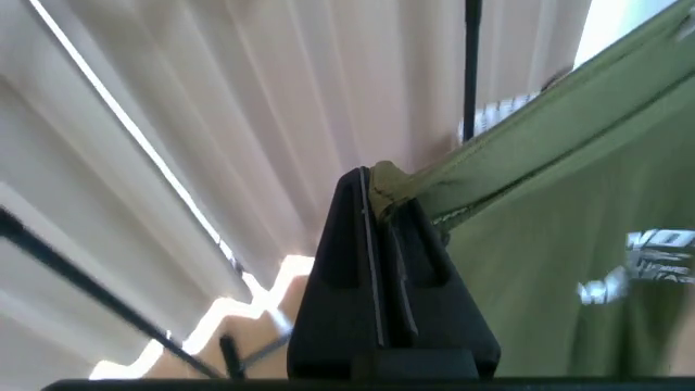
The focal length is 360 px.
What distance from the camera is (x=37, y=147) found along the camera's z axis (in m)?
0.65

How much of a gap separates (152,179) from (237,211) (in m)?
0.23

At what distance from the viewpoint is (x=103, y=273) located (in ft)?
2.72

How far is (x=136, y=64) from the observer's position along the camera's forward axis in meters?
0.65

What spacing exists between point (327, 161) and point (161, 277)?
0.54m

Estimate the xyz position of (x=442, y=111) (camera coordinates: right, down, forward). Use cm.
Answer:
(29.9, -24.7, 105.8)

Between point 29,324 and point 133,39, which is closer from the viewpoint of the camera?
point 133,39

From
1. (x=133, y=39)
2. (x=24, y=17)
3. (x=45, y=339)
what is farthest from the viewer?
(x=45, y=339)

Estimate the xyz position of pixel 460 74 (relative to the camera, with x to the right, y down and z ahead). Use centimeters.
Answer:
(34.0, -34.3, 101.1)

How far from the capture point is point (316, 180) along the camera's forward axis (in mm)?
1012

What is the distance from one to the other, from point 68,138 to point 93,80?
0.493 feet

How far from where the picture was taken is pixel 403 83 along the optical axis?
0.92 meters

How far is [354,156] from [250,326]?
1.999 ft

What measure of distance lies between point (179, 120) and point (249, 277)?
1.723 ft

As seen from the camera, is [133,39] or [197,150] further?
[197,150]

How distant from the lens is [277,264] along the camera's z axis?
1131 millimetres

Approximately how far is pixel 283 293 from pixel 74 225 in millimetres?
608

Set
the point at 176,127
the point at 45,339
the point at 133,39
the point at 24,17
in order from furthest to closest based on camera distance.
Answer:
the point at 45,339 > the point at 176,127 > the point at 133,39 > the point at 24,17

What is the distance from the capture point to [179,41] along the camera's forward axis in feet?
2.14

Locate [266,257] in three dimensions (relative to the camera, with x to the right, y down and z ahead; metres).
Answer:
(-0.234, 0.198, 1.085)

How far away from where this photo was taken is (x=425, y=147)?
111.6 cm

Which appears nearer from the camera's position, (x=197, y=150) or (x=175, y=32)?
(x=175, y=32)

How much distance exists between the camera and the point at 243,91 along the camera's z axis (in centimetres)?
75.6
